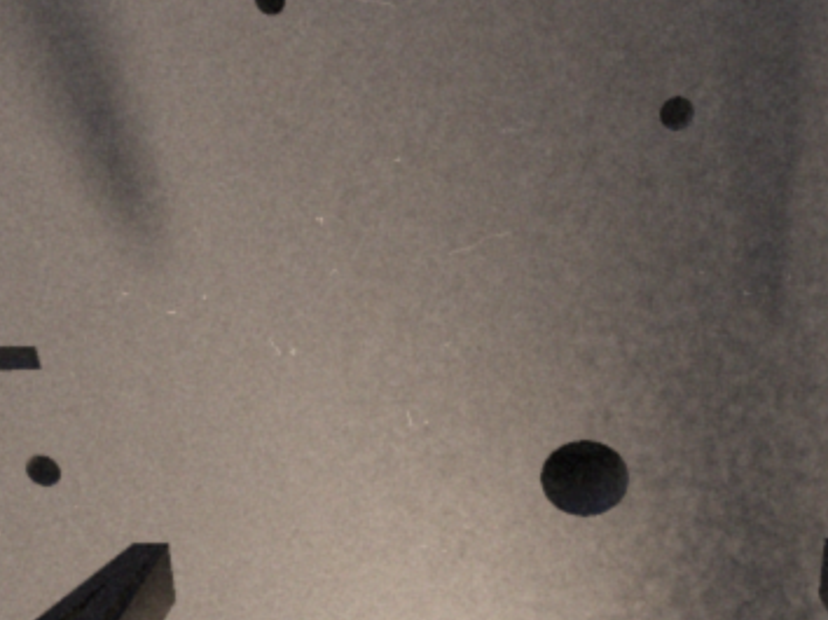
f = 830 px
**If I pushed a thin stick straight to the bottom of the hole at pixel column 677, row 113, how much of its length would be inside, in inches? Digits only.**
0.2

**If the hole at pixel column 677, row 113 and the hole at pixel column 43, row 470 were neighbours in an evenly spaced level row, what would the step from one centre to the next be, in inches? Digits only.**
5.1

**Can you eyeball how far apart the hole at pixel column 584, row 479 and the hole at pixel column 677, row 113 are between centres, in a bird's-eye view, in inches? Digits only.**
2.5

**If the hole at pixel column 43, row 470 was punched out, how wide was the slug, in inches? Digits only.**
0.3

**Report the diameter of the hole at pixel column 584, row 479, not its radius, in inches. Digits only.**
0.6

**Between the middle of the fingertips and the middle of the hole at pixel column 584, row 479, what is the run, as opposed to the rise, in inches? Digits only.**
0.6

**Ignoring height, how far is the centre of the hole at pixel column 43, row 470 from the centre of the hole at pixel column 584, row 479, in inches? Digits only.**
3.9

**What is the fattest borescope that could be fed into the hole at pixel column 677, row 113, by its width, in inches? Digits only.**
0.2

